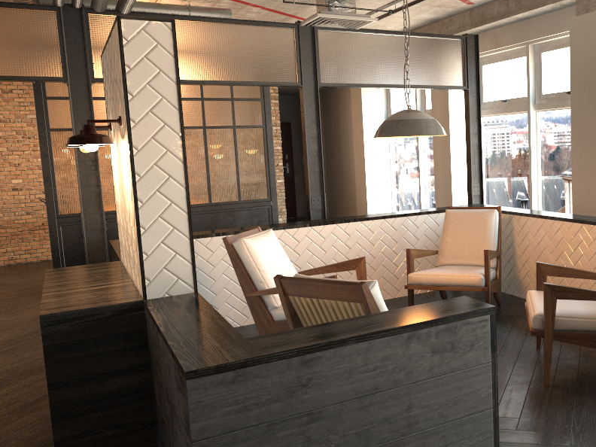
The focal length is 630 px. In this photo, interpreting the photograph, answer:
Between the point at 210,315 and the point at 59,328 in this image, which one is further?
the point at 59,328

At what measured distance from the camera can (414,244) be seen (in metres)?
6.19

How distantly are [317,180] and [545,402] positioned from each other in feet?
12.4

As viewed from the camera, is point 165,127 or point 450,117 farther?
point 450,117

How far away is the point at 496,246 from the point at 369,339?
133 inches

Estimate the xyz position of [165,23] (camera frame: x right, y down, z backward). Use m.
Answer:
(-0.58, -0.92, -3.14)

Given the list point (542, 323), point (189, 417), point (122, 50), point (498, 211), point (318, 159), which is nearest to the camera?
point (189, 417)

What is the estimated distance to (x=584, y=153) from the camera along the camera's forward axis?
557cm

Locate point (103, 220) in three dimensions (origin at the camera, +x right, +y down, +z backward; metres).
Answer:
(-1.59, -0.03, -6.06)

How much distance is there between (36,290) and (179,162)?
5617 mm

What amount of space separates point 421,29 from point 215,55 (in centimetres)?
346

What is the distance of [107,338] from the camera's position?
10.5 feet

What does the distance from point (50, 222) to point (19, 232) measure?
12.5 ft

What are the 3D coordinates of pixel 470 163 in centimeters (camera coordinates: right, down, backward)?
(198, -70, -713)

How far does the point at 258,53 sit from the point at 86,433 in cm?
409

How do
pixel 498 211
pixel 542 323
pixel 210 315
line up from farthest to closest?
pixel 498 211 → pixel 542 323 → pixel 210 315

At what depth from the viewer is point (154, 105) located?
10.4 ft

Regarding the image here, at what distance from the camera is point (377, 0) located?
692 centimetres

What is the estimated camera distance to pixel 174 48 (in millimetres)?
3163

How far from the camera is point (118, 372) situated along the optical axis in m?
3.23

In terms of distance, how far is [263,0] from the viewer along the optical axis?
7.07m

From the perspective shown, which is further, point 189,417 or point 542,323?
point 542,323

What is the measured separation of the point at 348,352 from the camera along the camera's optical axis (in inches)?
89.8
